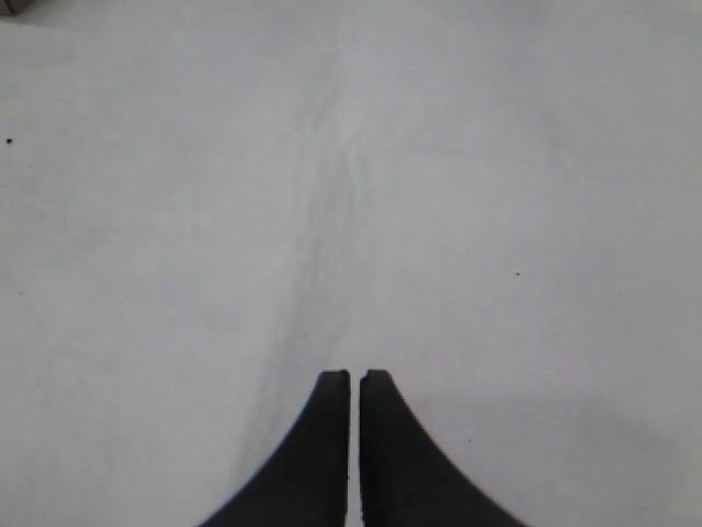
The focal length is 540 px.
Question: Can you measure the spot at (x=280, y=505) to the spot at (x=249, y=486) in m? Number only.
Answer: 0.007

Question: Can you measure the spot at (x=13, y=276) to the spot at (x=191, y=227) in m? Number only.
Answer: 0.072

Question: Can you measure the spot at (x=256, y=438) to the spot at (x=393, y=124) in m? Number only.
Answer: 0.181

